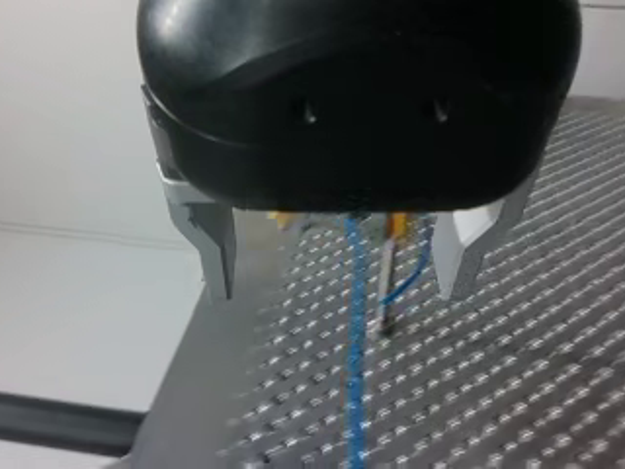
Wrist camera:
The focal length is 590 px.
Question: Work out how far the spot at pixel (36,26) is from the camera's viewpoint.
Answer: about 52.0 inches

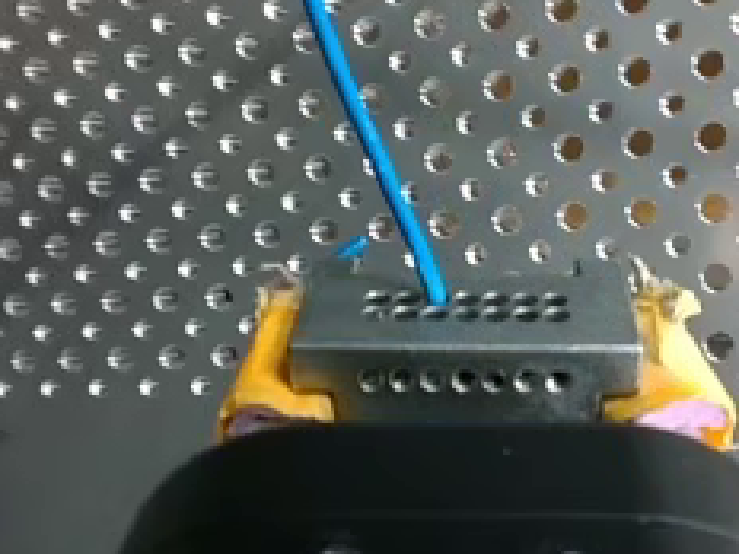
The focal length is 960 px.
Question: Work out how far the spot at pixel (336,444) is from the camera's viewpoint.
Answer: about 3.5 inches

